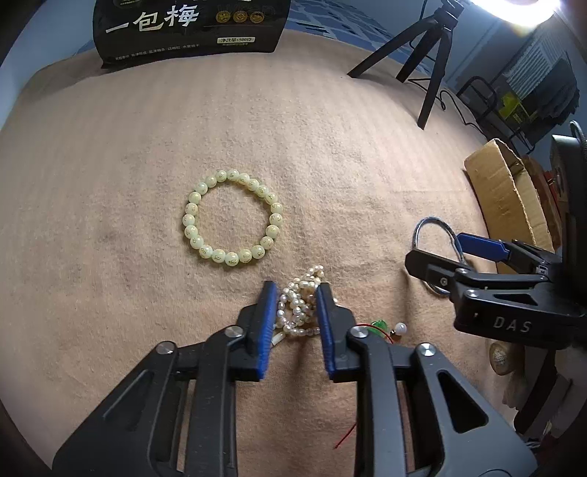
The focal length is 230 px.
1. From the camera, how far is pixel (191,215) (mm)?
121 mm from the camera.
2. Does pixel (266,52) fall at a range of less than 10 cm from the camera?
no
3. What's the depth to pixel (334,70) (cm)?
23.7 cm, roughly.
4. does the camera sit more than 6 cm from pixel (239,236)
yes
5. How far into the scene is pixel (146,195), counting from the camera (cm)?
It's about 11.9 cm away.
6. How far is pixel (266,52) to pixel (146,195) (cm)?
It's about 23.6 cm.
